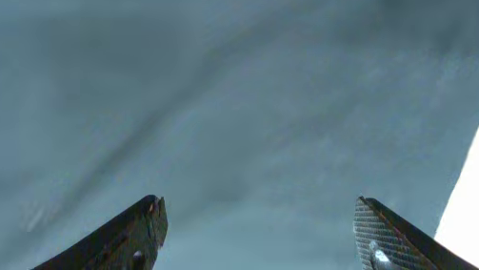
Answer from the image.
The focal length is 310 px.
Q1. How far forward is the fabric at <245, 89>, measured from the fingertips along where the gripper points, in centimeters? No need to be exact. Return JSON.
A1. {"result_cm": 8}

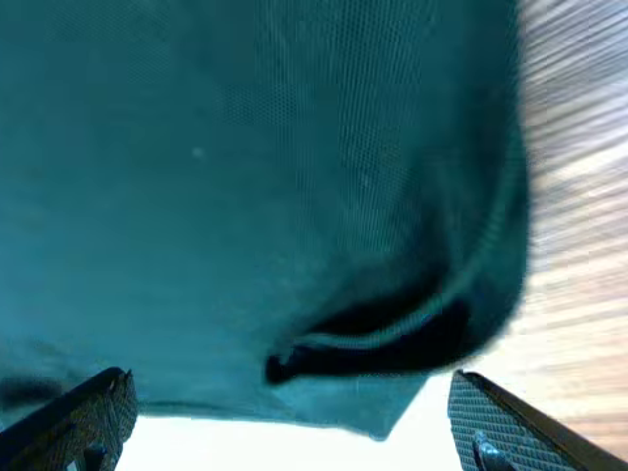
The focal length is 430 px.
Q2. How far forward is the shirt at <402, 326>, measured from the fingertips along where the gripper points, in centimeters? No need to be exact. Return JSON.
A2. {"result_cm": 5}

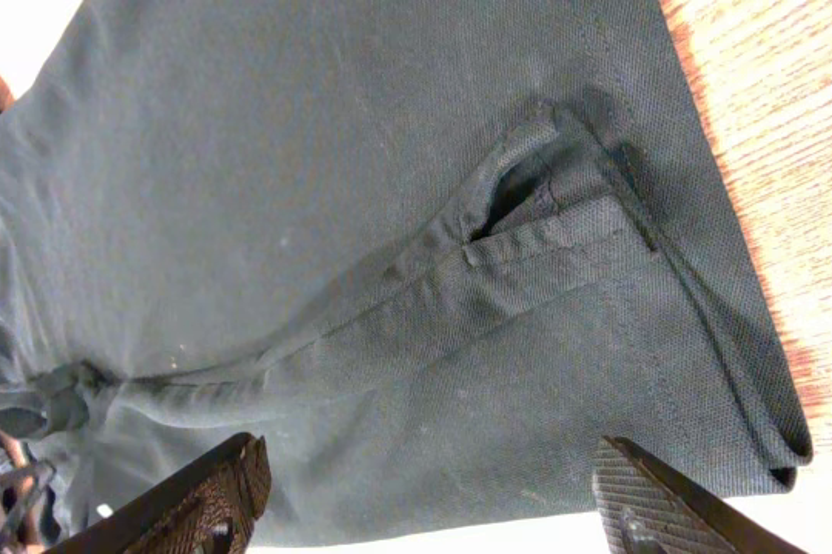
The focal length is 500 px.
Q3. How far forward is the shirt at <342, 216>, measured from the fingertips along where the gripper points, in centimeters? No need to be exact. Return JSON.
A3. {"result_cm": 12}

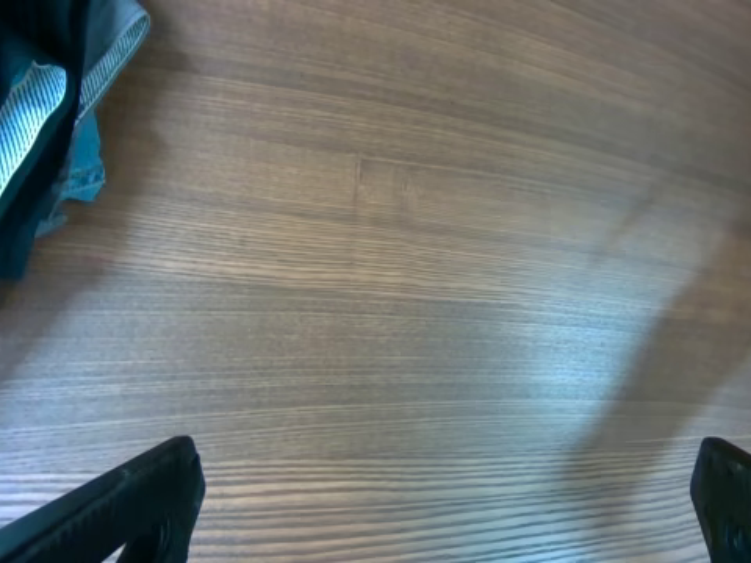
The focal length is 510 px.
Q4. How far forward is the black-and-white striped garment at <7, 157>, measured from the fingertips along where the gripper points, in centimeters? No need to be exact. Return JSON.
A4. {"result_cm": 16}

